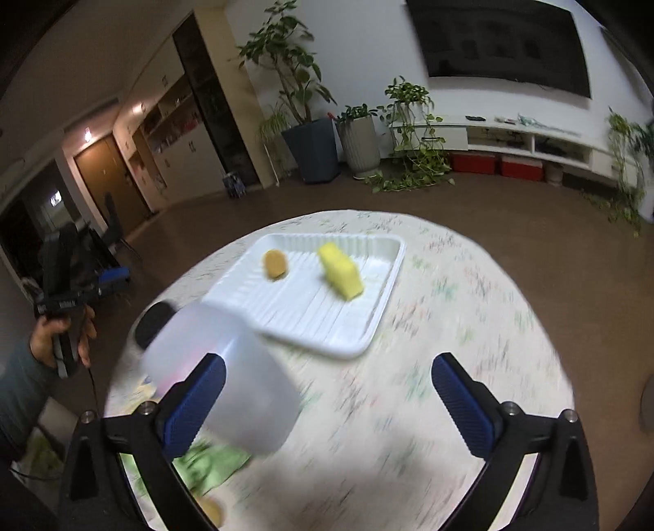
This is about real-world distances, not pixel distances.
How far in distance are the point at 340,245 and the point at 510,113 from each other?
73.78 inches

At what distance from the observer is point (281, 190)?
2.202 meters

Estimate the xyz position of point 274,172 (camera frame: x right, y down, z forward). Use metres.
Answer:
(-0.535, -1.105, 2.290)

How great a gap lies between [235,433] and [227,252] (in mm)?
437

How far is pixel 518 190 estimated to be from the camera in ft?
3.887

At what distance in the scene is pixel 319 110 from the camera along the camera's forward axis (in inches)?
68.03

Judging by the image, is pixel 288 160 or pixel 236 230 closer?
pixel 236 230

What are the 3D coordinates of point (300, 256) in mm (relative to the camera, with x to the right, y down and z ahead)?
(-46, -47, 427)

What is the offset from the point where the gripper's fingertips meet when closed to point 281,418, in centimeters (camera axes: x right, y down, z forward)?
(-4.2, 8.5, 7.1)

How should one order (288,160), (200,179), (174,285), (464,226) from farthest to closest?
(200,179) → (288,160) → (464,226) → (174,285)

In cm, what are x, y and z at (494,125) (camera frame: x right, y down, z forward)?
(105.9, -100.4, 108.6)

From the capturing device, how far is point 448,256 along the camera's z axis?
32.7 cm

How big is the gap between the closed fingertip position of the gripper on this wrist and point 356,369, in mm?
132

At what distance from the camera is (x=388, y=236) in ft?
1.146

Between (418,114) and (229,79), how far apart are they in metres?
1.788

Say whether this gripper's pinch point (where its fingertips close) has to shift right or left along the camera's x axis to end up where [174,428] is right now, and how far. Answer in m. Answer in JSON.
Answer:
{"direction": "left", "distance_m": 0.050}

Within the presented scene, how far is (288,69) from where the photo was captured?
4.927 feet

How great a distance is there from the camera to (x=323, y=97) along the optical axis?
1590mm

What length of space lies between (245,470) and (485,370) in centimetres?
25.6

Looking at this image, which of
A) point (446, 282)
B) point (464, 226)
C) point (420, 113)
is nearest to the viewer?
point (446, 282)

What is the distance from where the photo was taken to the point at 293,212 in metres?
1.736

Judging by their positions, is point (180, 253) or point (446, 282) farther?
point (180, 253)

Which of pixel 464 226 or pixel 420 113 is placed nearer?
pixel 464 226

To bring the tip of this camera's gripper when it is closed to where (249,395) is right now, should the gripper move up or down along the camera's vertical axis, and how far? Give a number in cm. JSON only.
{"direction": "down", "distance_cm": 4.6}

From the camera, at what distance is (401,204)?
4.584 ft

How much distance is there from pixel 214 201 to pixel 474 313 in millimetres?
3185

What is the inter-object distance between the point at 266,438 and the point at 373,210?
4.616 ft
